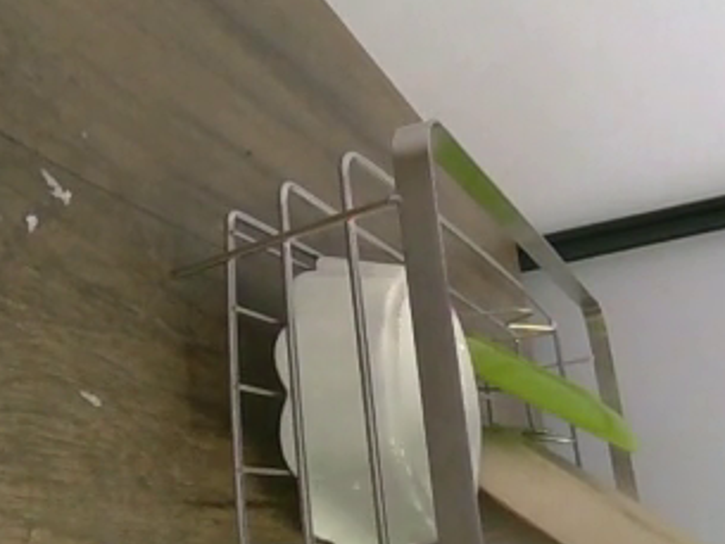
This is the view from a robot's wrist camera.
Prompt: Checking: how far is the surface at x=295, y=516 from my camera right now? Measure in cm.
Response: 42.0 centimetres

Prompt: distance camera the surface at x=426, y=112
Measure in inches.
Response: 30.2 inches

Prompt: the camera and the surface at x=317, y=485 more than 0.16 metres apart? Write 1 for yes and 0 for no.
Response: 1

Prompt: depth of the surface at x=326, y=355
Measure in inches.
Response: 14.6 inches

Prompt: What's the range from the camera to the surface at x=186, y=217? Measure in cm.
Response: 38.7 centimetres

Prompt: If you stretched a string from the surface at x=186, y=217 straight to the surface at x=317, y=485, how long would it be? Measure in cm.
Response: 12.2 centimetres

